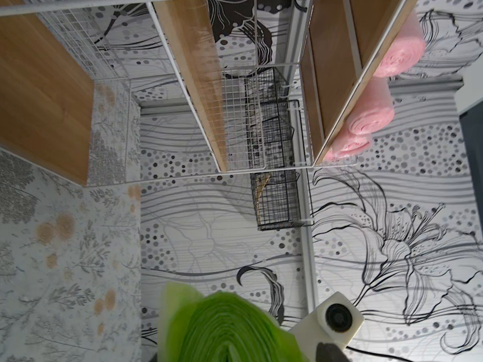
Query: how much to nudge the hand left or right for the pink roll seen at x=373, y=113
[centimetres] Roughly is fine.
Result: Right: 14 centimetres.
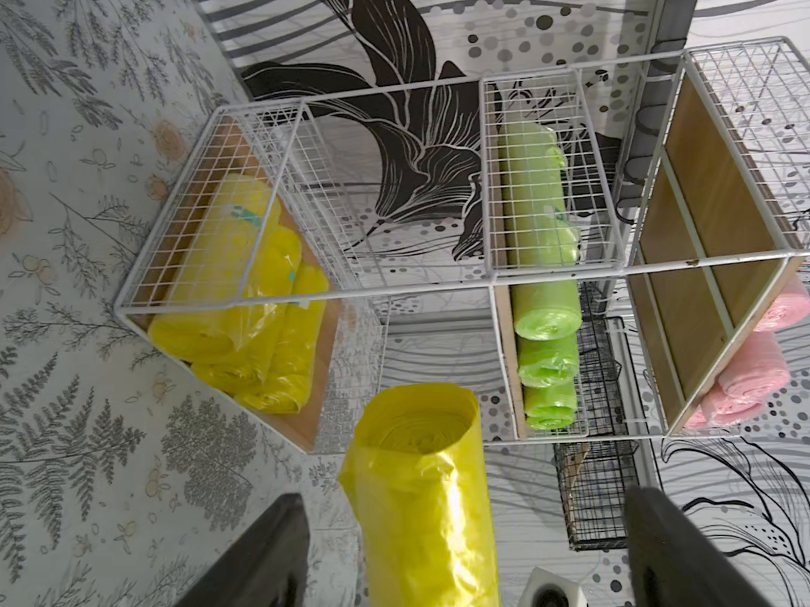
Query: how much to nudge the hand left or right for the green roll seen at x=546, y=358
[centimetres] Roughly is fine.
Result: Right: 6 centimetres.
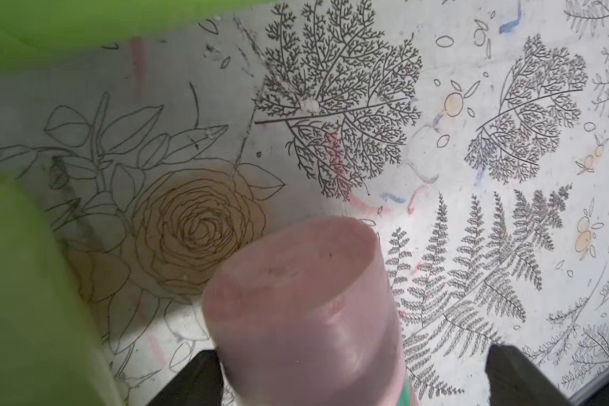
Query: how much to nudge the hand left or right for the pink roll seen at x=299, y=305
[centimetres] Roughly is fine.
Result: Left: 1 centimetre.
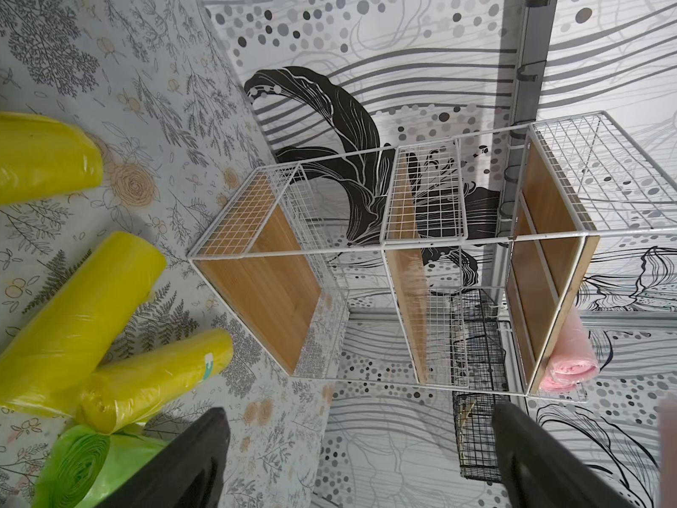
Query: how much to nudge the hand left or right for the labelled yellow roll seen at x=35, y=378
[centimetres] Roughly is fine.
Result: Left: 21 centimetres.
